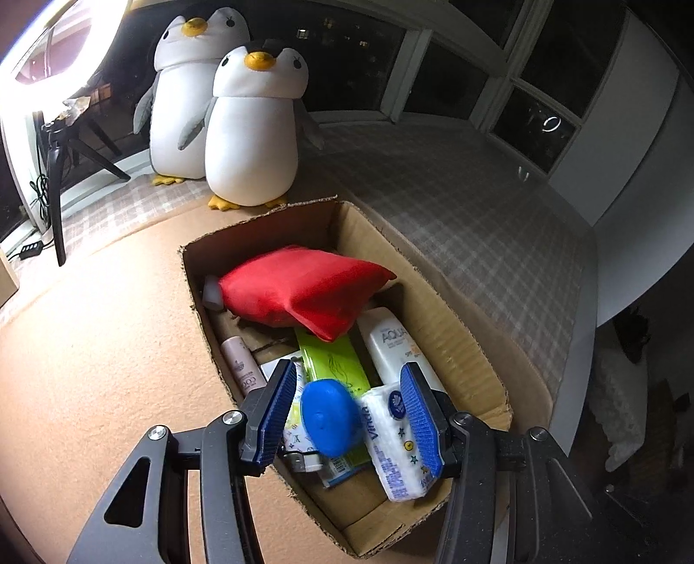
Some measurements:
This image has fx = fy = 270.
Prompt: Please tell me the depth of the spot at pixel (290,516) as seen from the camera. (in cm)
Response: 14.7 cm

Prompt: What depth would a depth sensor at the camera report for the spot at pixel (520,415), in cm?
Response: 23.6 cm

Prompt: What distance separates the spot at pixel (242,463) from the spot at pixel (329,173), in cm?
Response: 43.0 cm

Prompt: How much distance lies between the spot at pixel (162,246) and the spot at pixel (520,415), point to point, in cm?
Response: 45.9 cm

Prompt: Compute the depth of the spot at pixel (329,173) in camera coordinates. (in cm)
Response: 41.0 cm

Prompt: the spot at pixel (162,246) further than 50 cm from cam
Response: No

